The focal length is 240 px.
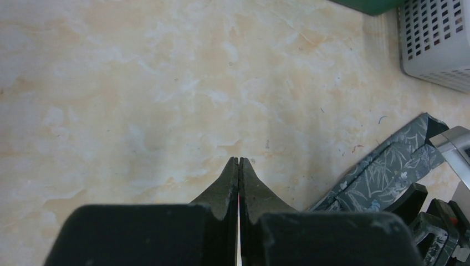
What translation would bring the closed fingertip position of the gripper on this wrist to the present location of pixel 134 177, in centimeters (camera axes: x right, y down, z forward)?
(-9.4, 2.0, 6.5)

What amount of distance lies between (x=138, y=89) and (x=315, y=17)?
248 millimetres

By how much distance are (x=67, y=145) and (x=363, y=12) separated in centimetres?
41.5

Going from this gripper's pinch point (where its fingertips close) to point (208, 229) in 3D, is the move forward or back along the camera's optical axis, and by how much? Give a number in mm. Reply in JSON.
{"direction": "back", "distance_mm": 111}

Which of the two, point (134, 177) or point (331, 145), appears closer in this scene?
point (134, 177)

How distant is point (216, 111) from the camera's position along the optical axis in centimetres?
25.1

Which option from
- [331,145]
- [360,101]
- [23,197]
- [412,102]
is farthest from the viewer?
[412,102]

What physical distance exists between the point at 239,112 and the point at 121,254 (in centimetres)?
23.3

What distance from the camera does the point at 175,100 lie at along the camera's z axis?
0.238 m

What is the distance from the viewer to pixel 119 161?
21.2 centimetres

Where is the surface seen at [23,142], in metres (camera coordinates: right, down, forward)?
(-0.172, 0.007, 0.189)

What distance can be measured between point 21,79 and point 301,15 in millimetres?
307

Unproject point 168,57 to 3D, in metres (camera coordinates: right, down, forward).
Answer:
(-0.071, -0.076, 0.241)

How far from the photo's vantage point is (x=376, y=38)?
360 mm

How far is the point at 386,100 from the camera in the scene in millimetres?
348

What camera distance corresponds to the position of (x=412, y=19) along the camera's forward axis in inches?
13.71

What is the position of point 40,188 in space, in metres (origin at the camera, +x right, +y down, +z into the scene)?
(-0.158, 0.044, 0.189)

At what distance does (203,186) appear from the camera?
235 mm

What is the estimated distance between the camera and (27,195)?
0.185 m

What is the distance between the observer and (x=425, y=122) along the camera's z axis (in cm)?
36.1

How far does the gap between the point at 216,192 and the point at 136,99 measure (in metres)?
0.166

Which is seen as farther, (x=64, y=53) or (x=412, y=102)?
(x=412, y=102)

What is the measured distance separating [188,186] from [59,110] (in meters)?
0.128

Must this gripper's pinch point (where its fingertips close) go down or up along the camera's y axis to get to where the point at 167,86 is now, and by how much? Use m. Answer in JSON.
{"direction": "up", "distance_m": 0.066}

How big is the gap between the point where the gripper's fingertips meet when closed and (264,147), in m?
0.120

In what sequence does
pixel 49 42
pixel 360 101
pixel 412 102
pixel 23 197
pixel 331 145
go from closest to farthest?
pixel 23 197
pixel 49 42
pixel 331 145
pixel 360 101
pixel 412 102

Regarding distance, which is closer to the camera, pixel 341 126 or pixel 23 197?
pixel 23 197
